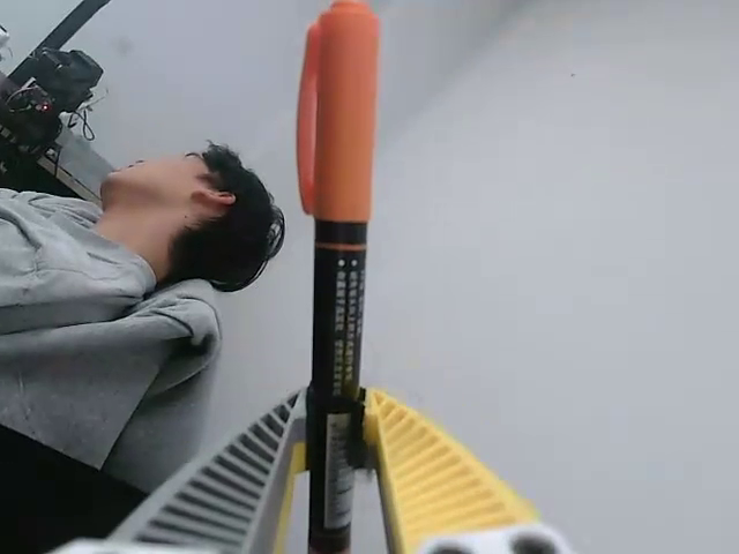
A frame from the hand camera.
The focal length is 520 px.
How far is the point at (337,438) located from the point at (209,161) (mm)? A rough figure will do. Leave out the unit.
634
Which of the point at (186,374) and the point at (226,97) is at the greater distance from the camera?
point at (226,97)
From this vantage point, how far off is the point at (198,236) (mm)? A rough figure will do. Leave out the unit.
676
